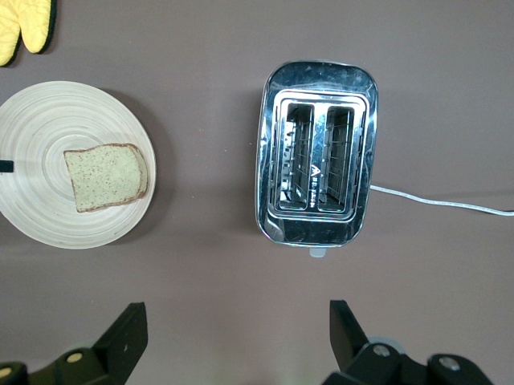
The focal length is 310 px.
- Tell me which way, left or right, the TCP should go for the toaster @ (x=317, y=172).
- right
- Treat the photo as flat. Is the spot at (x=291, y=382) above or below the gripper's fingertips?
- below
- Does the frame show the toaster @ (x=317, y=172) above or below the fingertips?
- above
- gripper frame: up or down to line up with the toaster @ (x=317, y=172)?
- up
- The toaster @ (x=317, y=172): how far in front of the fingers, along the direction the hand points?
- around 26.0 cm
